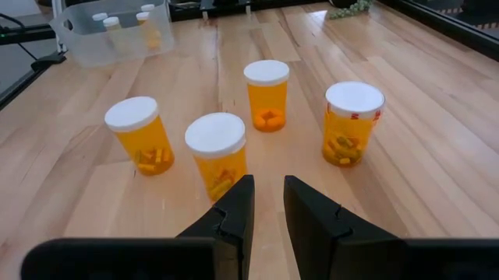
In the direction the gripper is pointing, how far off is the round white cap at <266, 72>? In inches, please. Just the number.
=> 6.3
